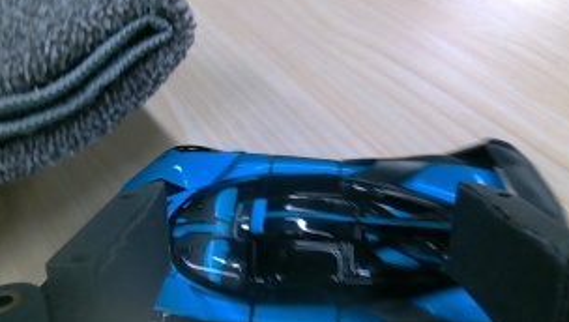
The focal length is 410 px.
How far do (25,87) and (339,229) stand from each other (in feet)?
0.323

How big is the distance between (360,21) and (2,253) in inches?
7.95

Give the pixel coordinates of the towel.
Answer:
(19, 60)

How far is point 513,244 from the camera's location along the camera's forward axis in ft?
0.245

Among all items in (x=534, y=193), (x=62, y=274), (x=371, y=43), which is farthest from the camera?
(x=371, y=43)

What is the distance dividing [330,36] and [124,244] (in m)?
0.178

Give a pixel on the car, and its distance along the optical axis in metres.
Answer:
(300,317), 0.111 metres

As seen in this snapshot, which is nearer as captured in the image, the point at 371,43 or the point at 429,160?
the point at 429,160

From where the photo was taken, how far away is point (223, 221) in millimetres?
129

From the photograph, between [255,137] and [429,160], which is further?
[255,137]

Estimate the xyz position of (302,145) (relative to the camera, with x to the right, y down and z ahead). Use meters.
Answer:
(0.008, -0.007, 0.178)

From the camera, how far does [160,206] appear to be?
0.089 m

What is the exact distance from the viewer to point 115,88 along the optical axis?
0.431ft

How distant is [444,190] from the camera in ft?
0.420

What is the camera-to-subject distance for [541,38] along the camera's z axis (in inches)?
8.35

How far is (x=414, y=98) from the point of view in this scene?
191mm

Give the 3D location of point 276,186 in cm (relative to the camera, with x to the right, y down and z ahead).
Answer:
(-0.3, 0.8, 13.2)

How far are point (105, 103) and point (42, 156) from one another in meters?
0.025

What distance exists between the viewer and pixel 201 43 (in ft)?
0.730
